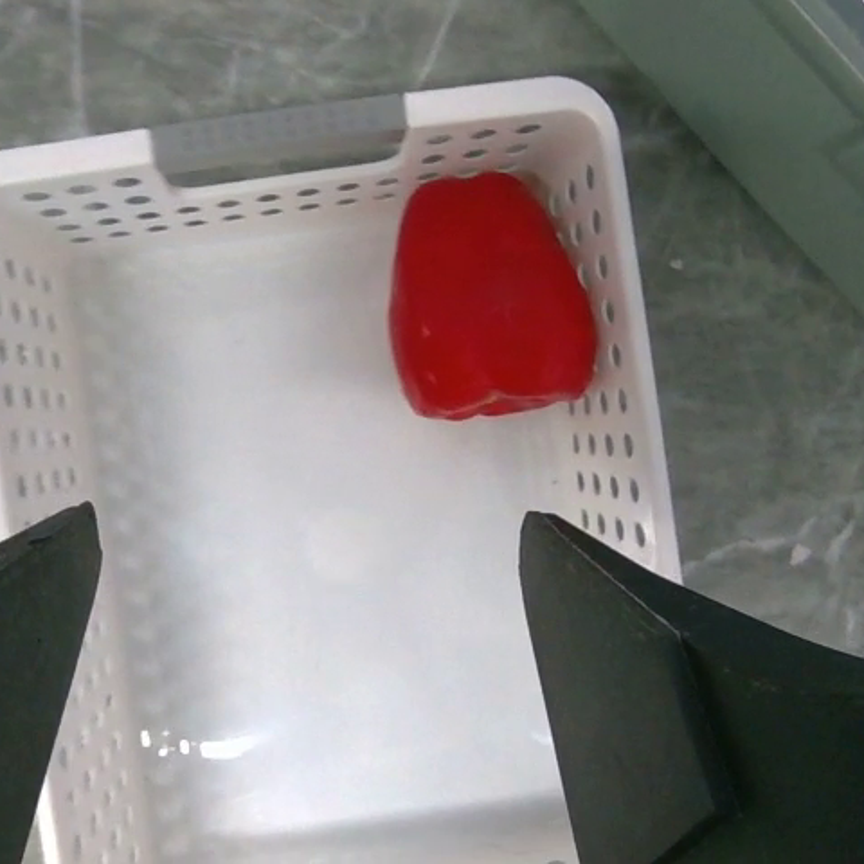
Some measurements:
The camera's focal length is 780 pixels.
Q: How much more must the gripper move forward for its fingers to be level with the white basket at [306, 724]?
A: About 3.3 cm.
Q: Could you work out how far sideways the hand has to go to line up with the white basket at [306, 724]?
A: 0.8 cm to the left.
